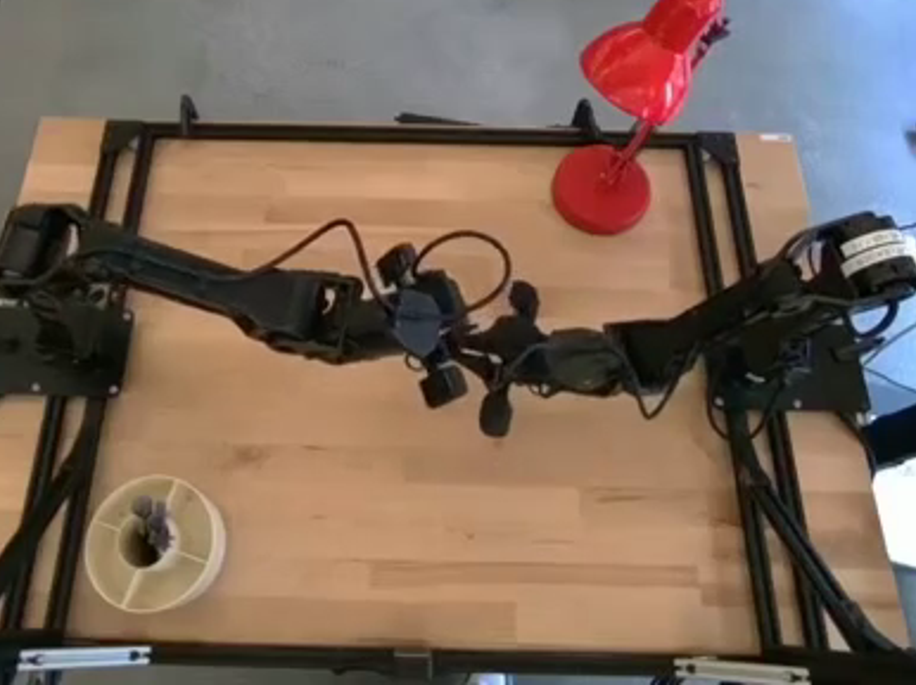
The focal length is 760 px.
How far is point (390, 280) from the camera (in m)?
0.851
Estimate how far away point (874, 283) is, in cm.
67.3
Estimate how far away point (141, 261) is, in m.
0.676
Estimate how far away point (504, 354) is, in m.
0.838
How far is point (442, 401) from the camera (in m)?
0.802
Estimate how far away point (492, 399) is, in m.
0.869
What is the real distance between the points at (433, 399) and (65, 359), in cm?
45.8
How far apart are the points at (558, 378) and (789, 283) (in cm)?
27.2
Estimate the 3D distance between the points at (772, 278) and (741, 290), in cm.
3.6
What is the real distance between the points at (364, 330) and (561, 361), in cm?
22.4
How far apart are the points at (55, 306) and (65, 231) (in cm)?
11.7
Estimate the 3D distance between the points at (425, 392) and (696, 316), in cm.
29.3
